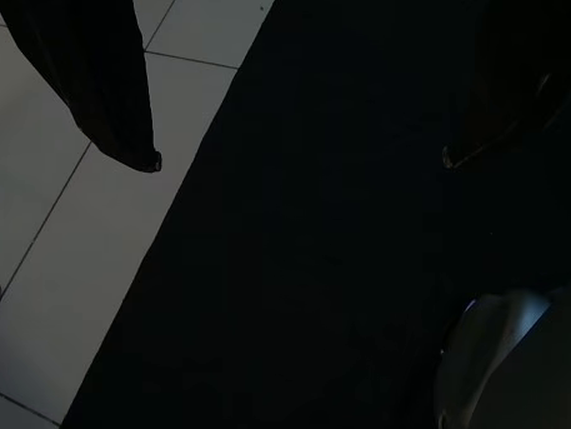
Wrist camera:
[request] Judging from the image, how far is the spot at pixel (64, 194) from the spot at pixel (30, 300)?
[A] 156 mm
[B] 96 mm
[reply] A
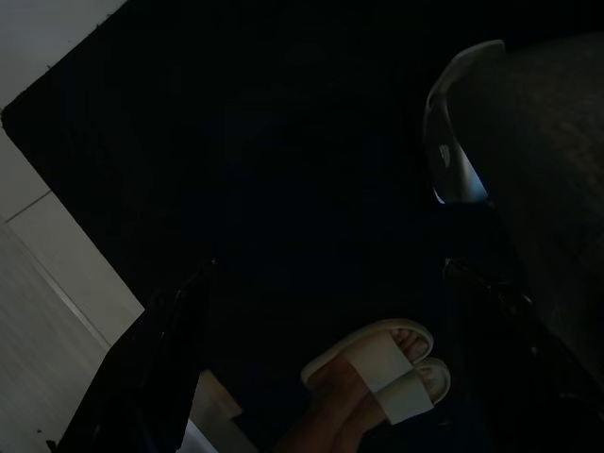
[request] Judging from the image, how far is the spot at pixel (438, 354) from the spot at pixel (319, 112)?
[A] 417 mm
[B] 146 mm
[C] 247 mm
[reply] A
